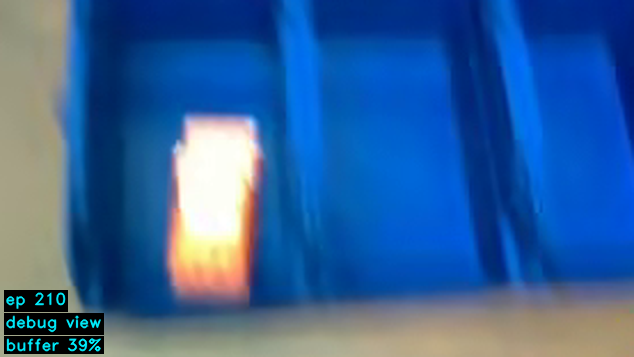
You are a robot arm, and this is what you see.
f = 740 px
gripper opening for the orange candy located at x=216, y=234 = 38 mm
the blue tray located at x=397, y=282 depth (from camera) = 385 mm
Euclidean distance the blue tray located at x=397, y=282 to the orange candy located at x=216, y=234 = 98 mm
